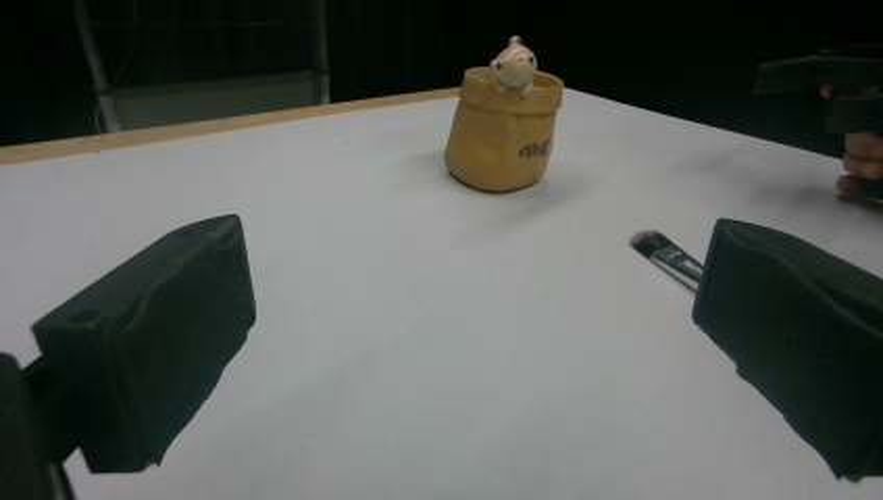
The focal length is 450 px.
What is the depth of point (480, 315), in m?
0.223
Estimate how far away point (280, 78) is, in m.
1.769
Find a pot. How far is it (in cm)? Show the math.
Position in the image: (502, 128)
Endpoints: (489, 190), (510, 90)
Apparent span = sqrt((510 - 489)**2 + (190 - 90)**2) = 102 px
True span ~ 7.2 cm
Distance from the camera = focal length * true span / apparent span = 450 * 7.2 / 102 = 31.8 cm
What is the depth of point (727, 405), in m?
0.188
